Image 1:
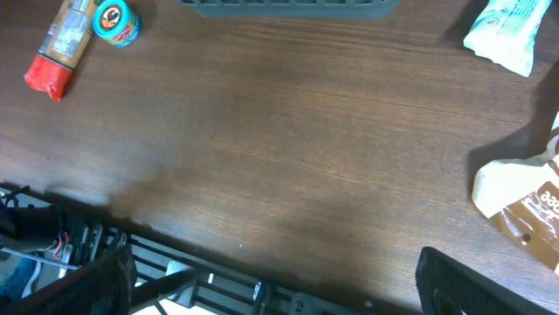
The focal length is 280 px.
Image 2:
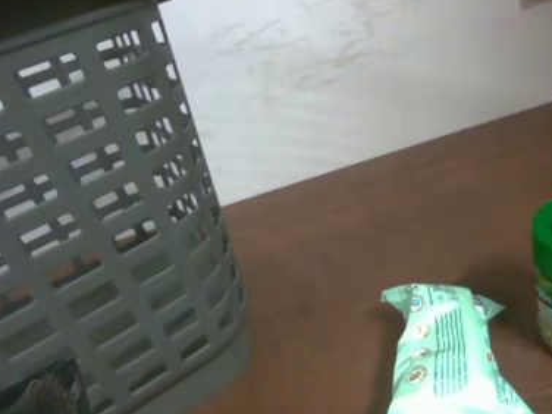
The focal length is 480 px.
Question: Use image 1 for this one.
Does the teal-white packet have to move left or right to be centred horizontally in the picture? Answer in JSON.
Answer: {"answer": "left"}

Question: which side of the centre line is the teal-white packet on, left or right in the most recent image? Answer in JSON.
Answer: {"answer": "right"}

